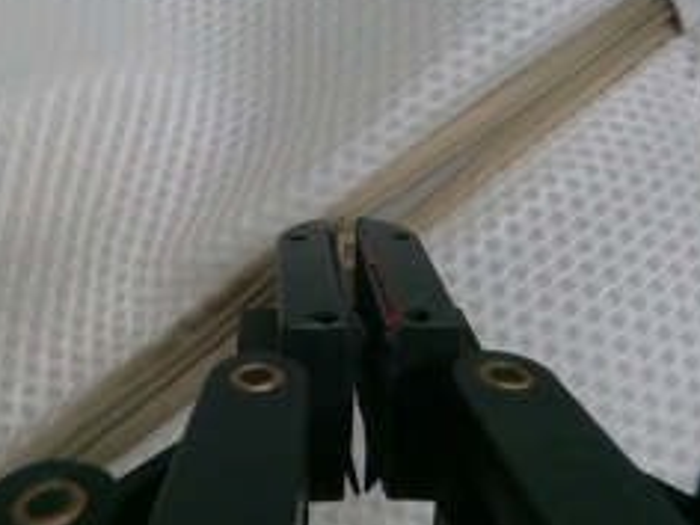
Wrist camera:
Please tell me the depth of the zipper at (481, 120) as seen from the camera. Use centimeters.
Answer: 12.5
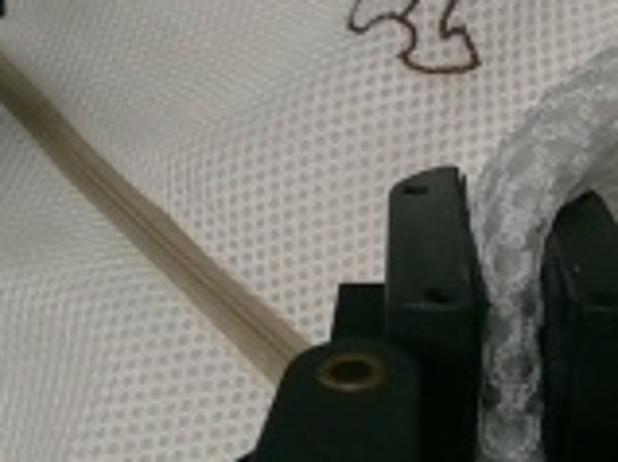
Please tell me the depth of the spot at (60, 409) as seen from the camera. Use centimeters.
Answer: 24.4
